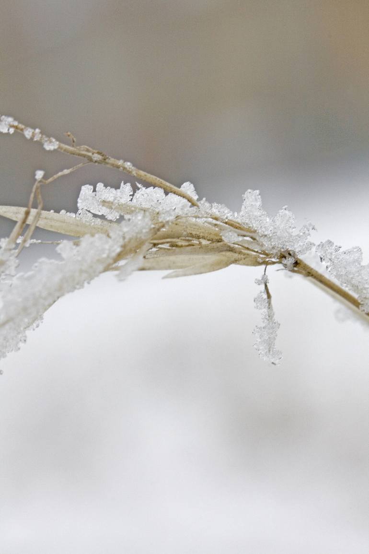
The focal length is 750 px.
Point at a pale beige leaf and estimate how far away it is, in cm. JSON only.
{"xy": [206, 265], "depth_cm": 9.7}
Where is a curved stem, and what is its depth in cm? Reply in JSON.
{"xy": [114, 163], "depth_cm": 8.9}
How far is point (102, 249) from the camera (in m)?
0.082
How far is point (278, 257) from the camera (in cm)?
9.7
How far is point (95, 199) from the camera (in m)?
0.103
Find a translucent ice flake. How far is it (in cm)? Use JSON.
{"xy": [267, 325], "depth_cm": 10.4}
